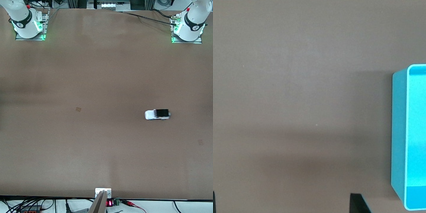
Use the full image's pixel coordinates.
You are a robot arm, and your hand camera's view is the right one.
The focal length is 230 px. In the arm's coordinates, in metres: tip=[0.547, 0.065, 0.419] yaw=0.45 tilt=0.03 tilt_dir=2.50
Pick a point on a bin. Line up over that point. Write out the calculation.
Bin: pixel (398, 132)
Where the gripper would land: (296, 124)
Gap right in the picture ~ 0.241 m
Gap up in the picture ~ -0.015 m
Picture right, in the arm's axes = (cos(yaw), sin(yaw)) = (cos(0.45), sin(0.45)) = (0.900, 0.435)
Picture up, in the arm's axes = (-sin(yaw), cos(yaw)) = (-0.435, 0.900)
Move = gap right * picture right + gap up * picture up = 0.241 * (0.900, 0.435) + (-0.015) * (-0.435, 0.900) = (0.223, 0.091) m
Goal = tip + move = (0.547, 0.065) + (0.223, 0.091) = (0.770, 0.156) m
Length of the move = sqrt(0.223**2 + 0.091**2) = 0.241 m
Lined up before moving (within 0.02 m)? 0.241 >= 0.02, so no
